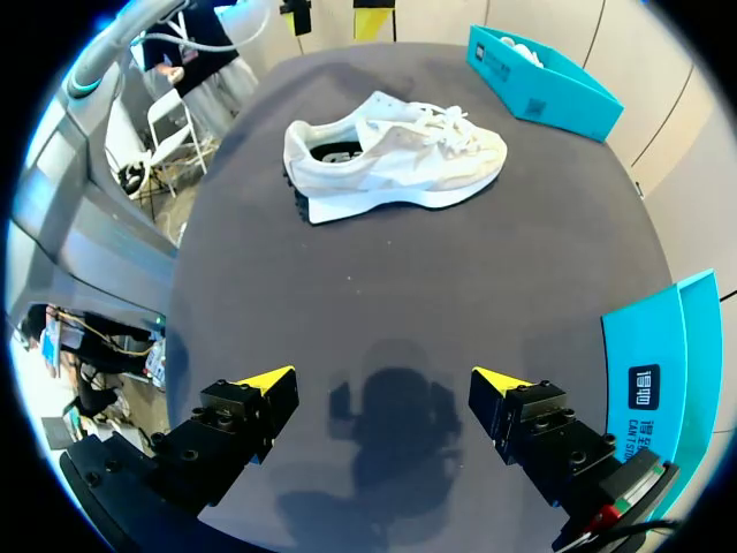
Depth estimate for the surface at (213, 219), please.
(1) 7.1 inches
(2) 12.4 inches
2
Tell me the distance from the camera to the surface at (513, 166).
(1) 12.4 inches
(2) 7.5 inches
1
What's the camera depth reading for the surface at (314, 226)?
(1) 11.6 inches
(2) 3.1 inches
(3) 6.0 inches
1
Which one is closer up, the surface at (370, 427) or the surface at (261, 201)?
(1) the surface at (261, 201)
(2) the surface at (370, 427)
2
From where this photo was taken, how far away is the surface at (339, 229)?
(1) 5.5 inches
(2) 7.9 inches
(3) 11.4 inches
3
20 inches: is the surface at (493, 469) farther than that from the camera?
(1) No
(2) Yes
1
